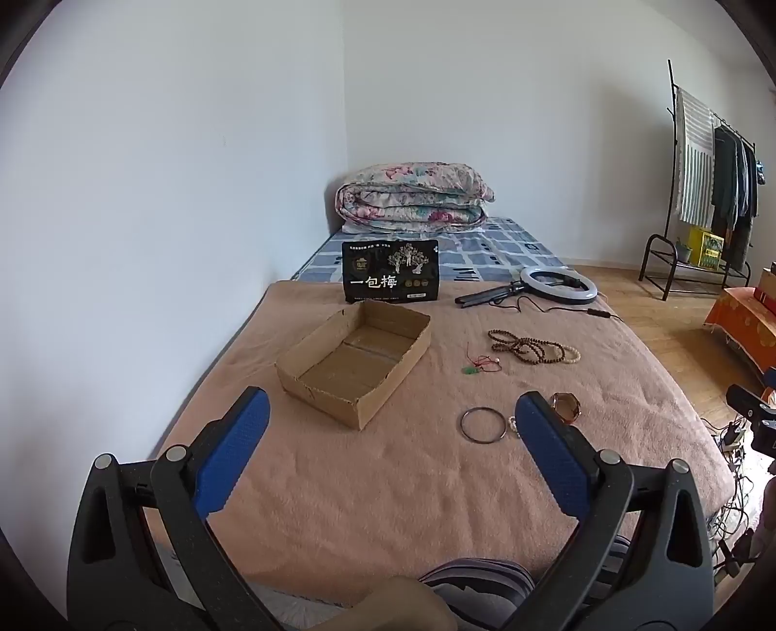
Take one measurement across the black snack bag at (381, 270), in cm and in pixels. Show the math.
Actual span ~ 23.1 cm
Edges: (343, 271), (438, 270)
Span in the image = sqrt((438 - 343)**2 + (271 - 270)**2) = 95 px
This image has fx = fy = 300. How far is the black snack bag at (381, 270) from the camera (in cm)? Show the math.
Distance from the camera = focal length * actual span / span in the image = 300 * 23.1 / 95 = 72.9 cm
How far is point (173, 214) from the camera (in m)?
0.41
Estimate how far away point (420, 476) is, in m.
0.33
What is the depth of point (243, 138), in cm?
58.7
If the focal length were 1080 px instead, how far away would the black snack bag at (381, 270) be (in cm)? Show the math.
Distance from the camera = focal length * actual span / span in the image = 1080 * 23.1 / 95 = 262.6 cm
